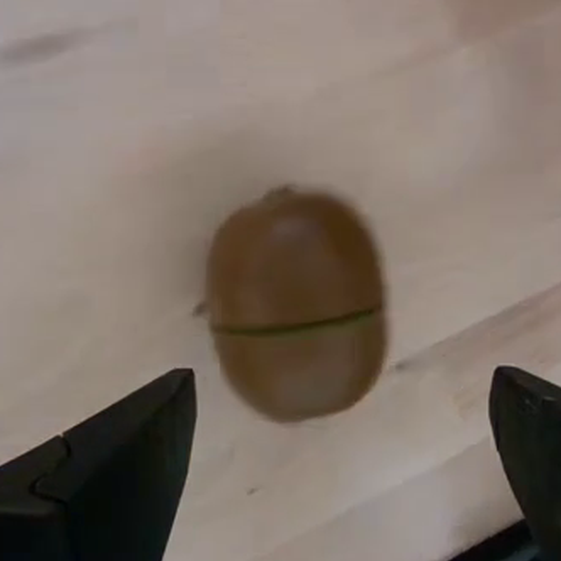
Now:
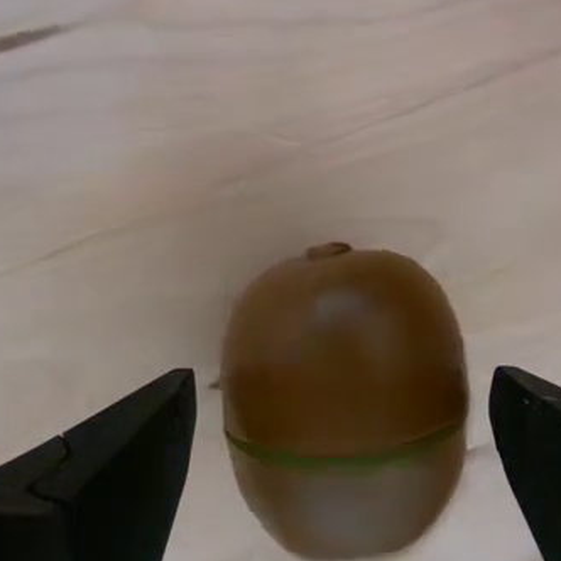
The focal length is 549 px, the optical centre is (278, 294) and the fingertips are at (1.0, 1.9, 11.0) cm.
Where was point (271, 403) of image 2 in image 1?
[240, 294]
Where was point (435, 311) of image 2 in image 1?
[361, 229]
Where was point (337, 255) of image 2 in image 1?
[288, 194]
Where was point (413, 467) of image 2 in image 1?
[347, 334]
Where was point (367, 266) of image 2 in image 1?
[310, 199]
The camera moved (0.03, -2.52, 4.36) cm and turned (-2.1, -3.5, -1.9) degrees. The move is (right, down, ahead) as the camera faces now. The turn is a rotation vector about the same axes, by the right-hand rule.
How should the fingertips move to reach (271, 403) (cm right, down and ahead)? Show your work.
Same point in image 1: (240, 294)
Lens distortion: small
Corrected for the turn = (240, 294) rotated by (2.1, 3.5, 1.9) degrees = (274, 273)
Disparity in y = 273 - 403 = -130 px
Pixels from centre = 273 - 294 = -21 px
Depth = (focal length · move down - pixels from centre · move ahead) / disparity = (549 · (-2.52) - (-21) · 4.36) / (-130) = (-1383.48 - (-91.56)) / (-130) = -1291.92 / (-130) = 9.9 cm
Right of the camera = (x - centre x) · depth / focal length = (271 - 278) · 9.9 / 549 = -0.1 cm
Down from the camera = (y - centre y) · depth / focal length = (403 - 294) · 9.9 / 549 = 2.0 cm
From the fingertips = (right, down, depth) - fingertips = (-0.1, 2.0, 9.9) - (1.0, 1.9, 11.0) = (-1.1, 0.1, -1.1) cm
Between the fingers? yes
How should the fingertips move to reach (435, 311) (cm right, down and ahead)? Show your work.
Same point in image 1: (361, 229)
Lens distortion: small
Corrected for the turn = (361, 229) rotated by (2.1, 3.5, 1.9) degrees = (399, 211)
Disparity in y = 211 - 311 = -100 px
Pixels from centre = 211 - 294 = -83 px
Depth = (focal length · move down - pixels from centre · move ahead) / disparity = (549 · (-2.52) - (-83) · 4.36) / (-100) = (-1383.48 - (-361.88)) / (-100) = -1021.6 / (-100) = 10.2 cm
Right of the camera = (x - centre x) · depth / focal length = (435 - 278) · 10.2 / 549 = 2.9 cm
Down from the camera = (y - centre y) · depth / focal length = (311 - 294) · 10.2 / 549 = 0.3 cm
From the fingertips = (right, down, depth) - fingertips = (2.9, 0.3, 10.2) - (1.0, 1.9, 11.0) = (1.9, -1.6, -0.8) cm
Between the fingers? maybe
